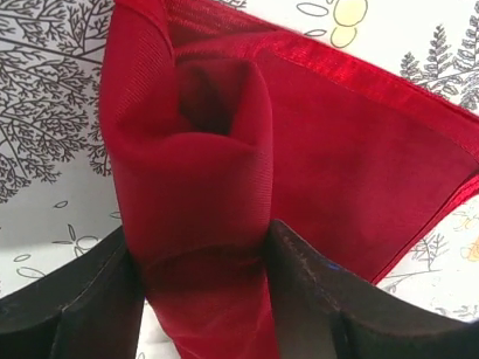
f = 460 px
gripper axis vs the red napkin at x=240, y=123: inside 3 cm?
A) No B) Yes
A) No
